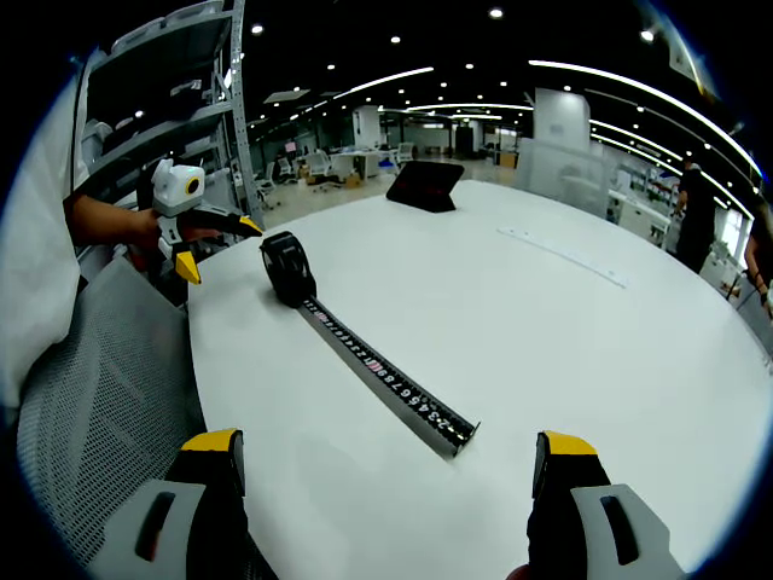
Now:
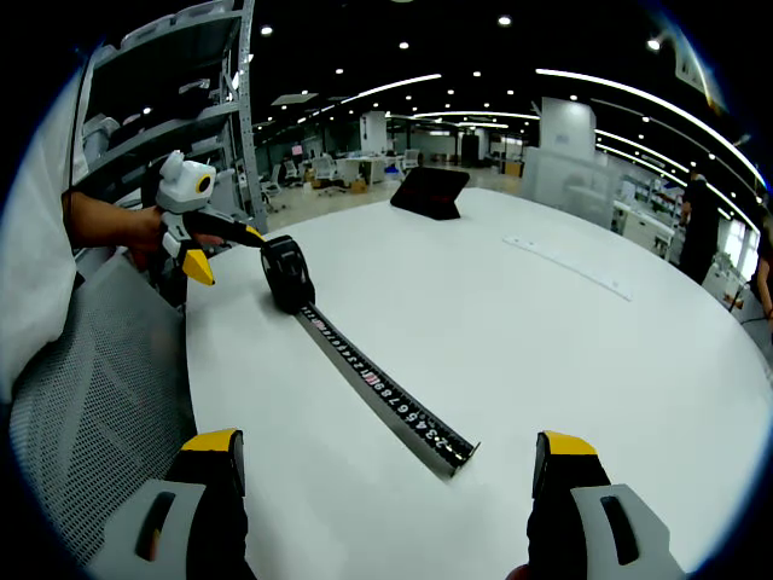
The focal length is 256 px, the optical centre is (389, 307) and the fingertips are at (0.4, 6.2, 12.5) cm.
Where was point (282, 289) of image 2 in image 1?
[283, 284]
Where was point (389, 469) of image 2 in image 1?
[390, 456]
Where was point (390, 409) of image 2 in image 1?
[393, 393]
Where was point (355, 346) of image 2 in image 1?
[358, 335]
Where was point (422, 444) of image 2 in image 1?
[425, 425]
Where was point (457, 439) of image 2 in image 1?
[458, 419]
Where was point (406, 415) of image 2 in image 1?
[409, 398]
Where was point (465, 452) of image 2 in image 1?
[466, 432]
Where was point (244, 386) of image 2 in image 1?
[249, 379]
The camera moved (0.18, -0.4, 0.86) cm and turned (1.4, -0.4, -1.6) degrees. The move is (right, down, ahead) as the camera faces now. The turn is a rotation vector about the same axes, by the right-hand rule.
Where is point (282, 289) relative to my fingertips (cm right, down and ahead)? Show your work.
Match in image 1: (283, 284)
Lens distortion: small
Without the rotation = (283, 284) rotated by (-1.4, 0.4, 1.6) degrees = (286, 287)
Parallax in x = 286 − 282 = 4 px, too small to triangulate
Estimated depth ≈ 28.7 cm
Right of the camera ≈ -12.9 cm
Down from the camera ≈ -2.2 cm
Offset = (right, down, depth) − fingertips = (-12.9, -2.2, 28.7) − (0.4, 6.2, 12.5) = (-13.3, -8.4, 16.2) cm
Between the fingers? no
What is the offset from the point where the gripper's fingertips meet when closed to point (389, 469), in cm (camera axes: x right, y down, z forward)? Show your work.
Match in image 1: (390, 456)
Lens distortion: too large to triangulate
Estimated depth ≈ 15.4 cm
Right of the camera ≈ 0.0 cm
Down from the camera ≈ 11.4 cm
Offset = (right, down, depth) − fingertips = (0.0, 11.4, 15.4) − (0.4, 6.2, 12.5) = (-0.4, 5.2, 2.9) cm
Between the fingers? no
